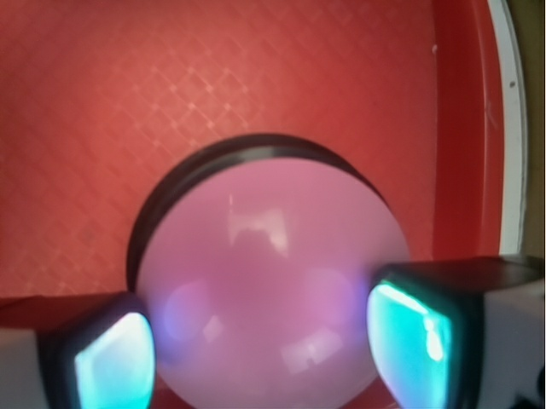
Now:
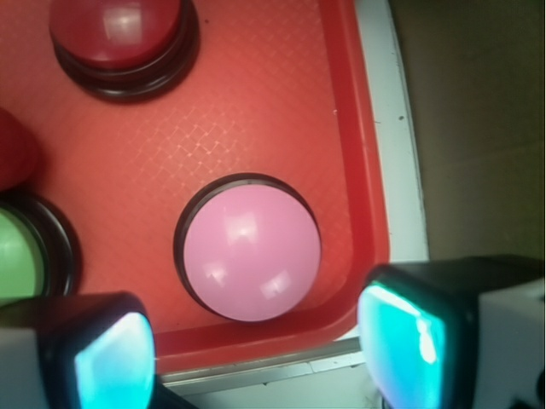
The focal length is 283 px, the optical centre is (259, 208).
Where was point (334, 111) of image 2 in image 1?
[433, 48]
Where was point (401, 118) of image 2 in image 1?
[512, 84]
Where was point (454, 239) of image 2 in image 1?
out of view
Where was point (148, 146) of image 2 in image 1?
[98, 66]
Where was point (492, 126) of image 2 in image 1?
out of view
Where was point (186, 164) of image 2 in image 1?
[166, 105]
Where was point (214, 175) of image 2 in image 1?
[216, 133]
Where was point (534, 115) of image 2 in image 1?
out of view
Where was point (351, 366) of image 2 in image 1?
out of view
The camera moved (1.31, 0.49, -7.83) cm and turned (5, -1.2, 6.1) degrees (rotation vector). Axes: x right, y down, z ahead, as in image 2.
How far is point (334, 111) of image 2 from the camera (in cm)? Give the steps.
Same point in image 1: (433, 48)
Lens distortion: too large to triangulate
Depth by eye ~ 18.7 cm
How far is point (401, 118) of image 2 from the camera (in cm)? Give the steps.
Same point in image 1: (512, 84)
Lens distortion: too large to triangulate
Depth by eye ~ 20.1 cm
